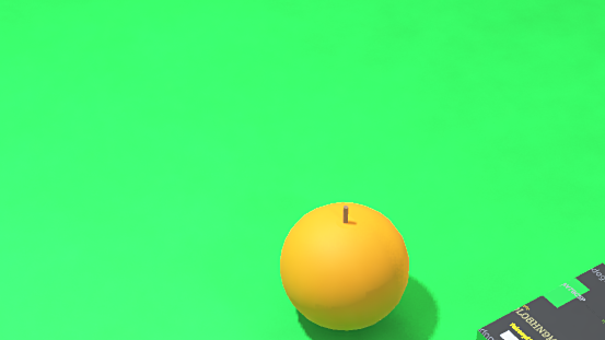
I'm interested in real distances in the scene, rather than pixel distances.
the point at (342,239) / the point at (521,129) distance = 21 cm
closer to camera (the point at (302,199) vs the point at (342,239)) = The point at (342,239)
camera-to-point at (405,231) distance = 66 cm
